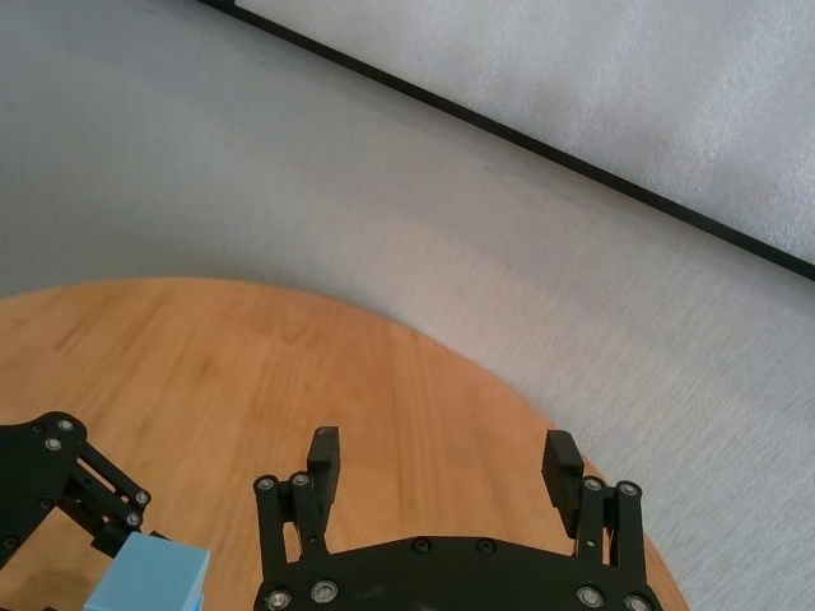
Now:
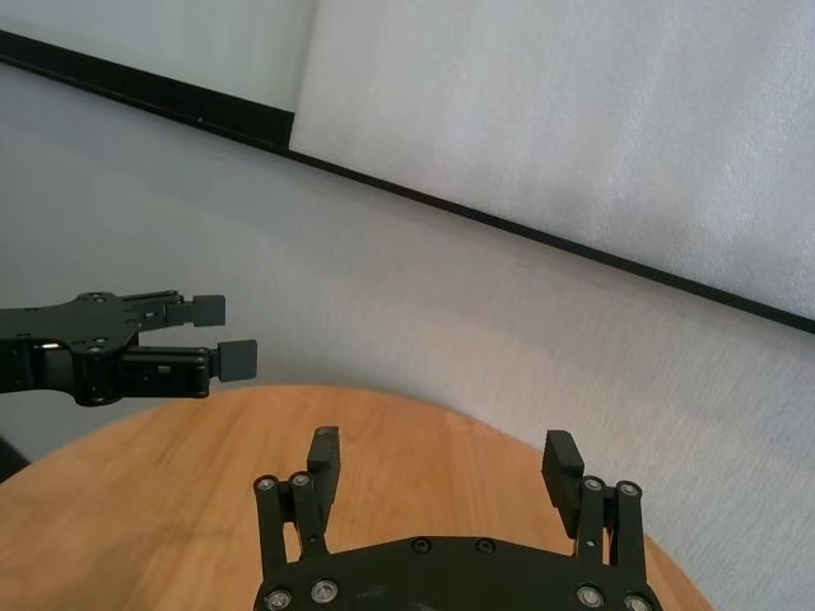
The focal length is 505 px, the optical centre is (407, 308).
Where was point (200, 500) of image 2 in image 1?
[110, 390]
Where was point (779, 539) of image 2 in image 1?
[701, 461]
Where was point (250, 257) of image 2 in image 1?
[181, 136]
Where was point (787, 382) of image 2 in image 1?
[737, 312]
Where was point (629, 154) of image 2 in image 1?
[623, 51]
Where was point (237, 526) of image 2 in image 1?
[153, 420]
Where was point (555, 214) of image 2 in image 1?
[534, 113]
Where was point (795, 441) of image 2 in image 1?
[733, 370]
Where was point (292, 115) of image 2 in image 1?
out of view
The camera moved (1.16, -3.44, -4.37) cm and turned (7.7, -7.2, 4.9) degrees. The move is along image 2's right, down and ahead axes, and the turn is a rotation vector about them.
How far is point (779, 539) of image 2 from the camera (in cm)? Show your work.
In image 1: (701, 461)
Lens distortion: small
Corrected for the turn = (701, 461) rotated by (-7.7, 7.2, -4.9) degrees = (829, 524)
Disparity in x = 829 − 779 = 50 px
Pixels from centre = 829 − 407 = 422 px
Depth = (focal length × move right − pixels from centre × move ahead) / disparity = (505 × 1.16 − 422 × (-4.37)) / 50 = (585.8 − (-1844.14)) / 50 = 2429.94 / 50 = 48.6 cm
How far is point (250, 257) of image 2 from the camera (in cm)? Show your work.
In image 1: (181, 136)
Lens distortion: small
Corrected for the turn = (181, 136) rotated by (-7.7, 7.2, -4.9) degrees = (250, 230)
Disparity in y = 230 − 257 = -27 px
Pixels from centre = 230 − 308 = -78 px
Depth = (focal length × move down − pixels from centre × move ahead) / disparity = (505 × (-3.44) − (-78) × (-4.37)) / (-27) = (-1737.2 − 340.86) / (-27) = -2078.06 / (-27) = 77.0 cm
